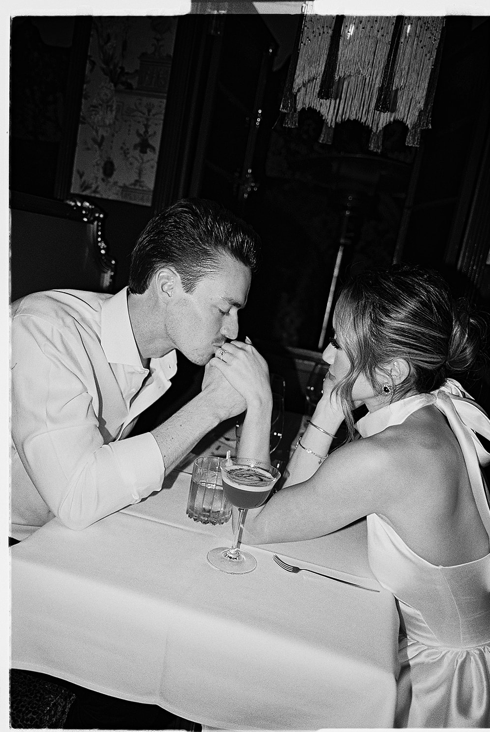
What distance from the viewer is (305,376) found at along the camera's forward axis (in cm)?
417

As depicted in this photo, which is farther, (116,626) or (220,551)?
(220,551)

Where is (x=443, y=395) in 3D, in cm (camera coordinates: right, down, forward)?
(51, 8, 148)

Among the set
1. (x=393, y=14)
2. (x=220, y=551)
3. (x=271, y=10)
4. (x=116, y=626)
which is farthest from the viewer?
(x=271, y=10)

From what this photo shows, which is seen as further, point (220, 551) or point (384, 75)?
point (384, 75)

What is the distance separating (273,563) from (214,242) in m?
0.92

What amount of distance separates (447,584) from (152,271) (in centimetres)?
115

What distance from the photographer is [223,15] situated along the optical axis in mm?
3222

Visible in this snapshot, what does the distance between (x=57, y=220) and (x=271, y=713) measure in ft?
6.93

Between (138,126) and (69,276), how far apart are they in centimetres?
119

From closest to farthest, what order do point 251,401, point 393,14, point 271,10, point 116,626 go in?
point 116,626, point 251,401, point 393,14, point 271,10

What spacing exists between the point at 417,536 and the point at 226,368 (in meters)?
0.63

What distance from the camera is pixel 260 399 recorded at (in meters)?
1.52

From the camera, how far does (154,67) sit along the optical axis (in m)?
3.22

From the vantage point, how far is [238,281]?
5.61 feet

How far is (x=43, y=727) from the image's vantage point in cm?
116

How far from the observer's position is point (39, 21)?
3178mm

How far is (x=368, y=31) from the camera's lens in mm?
2378

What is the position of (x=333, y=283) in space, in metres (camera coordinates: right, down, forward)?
(0.92, -0.86, 6.02)

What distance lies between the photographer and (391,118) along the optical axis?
8.80 ft

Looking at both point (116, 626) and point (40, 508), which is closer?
point (116, 626)

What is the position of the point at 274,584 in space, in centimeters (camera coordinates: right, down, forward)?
(6, 43, 113)

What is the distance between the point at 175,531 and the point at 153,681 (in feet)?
1.05
